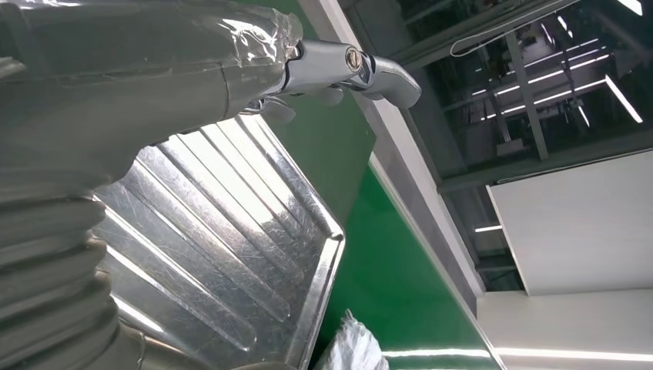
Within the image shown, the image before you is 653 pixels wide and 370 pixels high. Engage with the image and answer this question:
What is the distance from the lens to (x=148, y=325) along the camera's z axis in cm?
23.3
